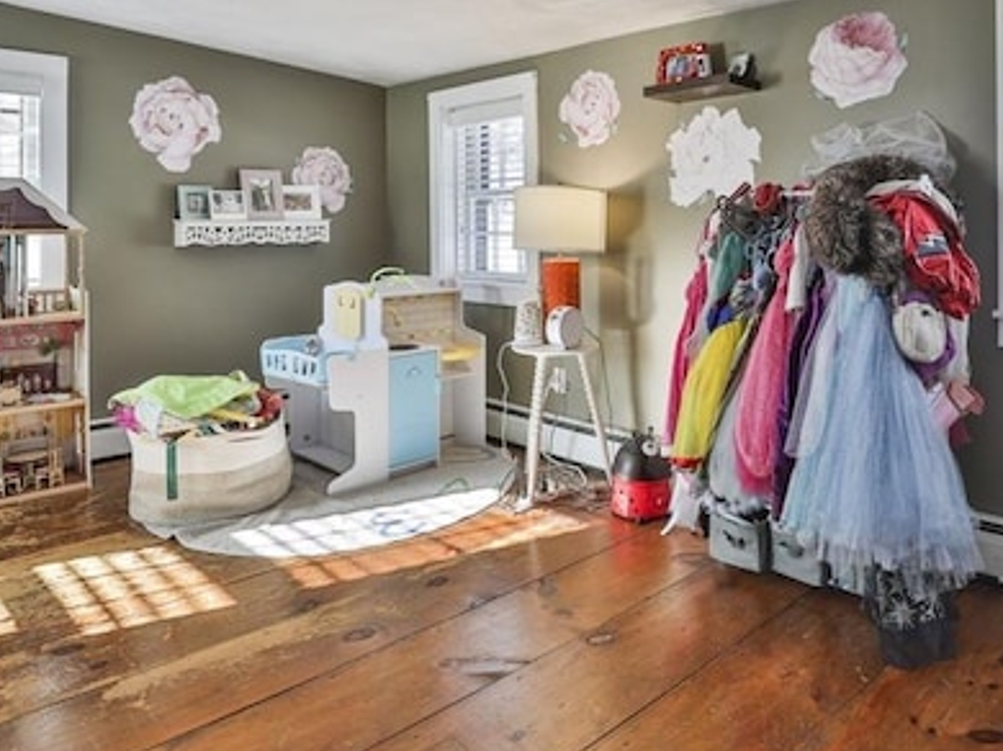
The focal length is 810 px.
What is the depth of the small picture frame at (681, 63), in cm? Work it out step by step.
Edge pixels: (655, 71), (714, 60)
True size: about 24.5 cm
Size in pixels = sqrt((714 - 655)^2 + (71 - 60)^2) = 60 px
Depth = focal length * true size / size in pixels = 810 * 24.5 / 60 = 330.8 cm
